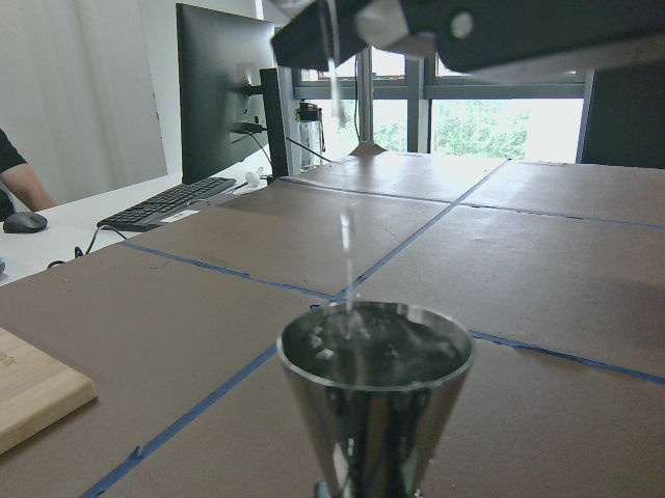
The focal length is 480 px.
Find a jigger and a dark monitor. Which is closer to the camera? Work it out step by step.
Jigger: at (377, 370), depth ≈ 14.0 cm
Dark monitor: at (224, 47), depth ≈ 98.8 cm
Depths: 14.0 < 98.8
Closer: jigger
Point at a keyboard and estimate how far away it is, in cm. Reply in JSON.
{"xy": [143, 215], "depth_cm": 116.2}
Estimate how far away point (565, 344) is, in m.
0.44
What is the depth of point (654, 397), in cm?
36.8
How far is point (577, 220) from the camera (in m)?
0.75
